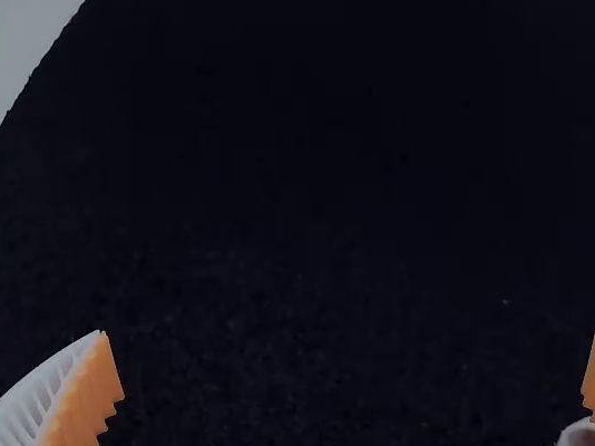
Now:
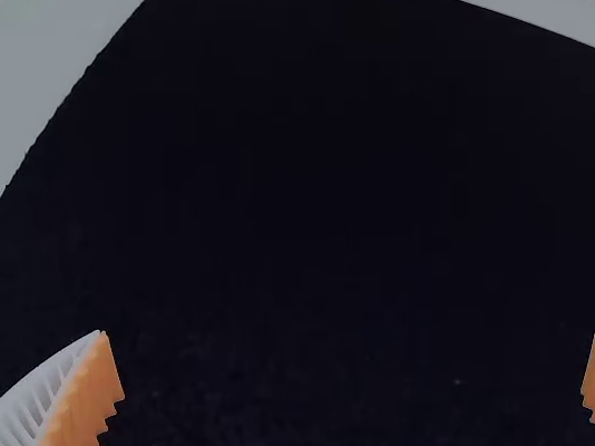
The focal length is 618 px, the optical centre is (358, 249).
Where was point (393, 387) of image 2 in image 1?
[435, 306]
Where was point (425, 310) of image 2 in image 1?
[466, 221]
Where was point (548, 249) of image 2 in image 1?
[593, 159]
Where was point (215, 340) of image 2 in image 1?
[237, 258]
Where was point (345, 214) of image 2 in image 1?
[377, 119]
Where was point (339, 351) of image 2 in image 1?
[374, 267]
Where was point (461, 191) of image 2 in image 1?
[499, 97]
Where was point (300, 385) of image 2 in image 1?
[332, 305]
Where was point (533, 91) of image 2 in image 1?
[566, 2]
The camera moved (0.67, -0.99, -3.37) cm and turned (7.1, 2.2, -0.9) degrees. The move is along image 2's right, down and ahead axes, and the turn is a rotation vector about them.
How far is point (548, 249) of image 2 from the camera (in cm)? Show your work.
Same point in image 1: (593, 159)
Lens distortion: too large to triangulate
Depth ≈ 45.1 cm
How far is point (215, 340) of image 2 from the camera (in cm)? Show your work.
Same point in image 1: (237, 258)
Lens distortion: small
Without the rotation = (237, 258) rotated by (-7.1, -2.2, 0.9) degrees = (210, 333)
Parallax in y = 333 - 340 = -7 px, too small to triangulate
Depth ≈ 33.7 cm
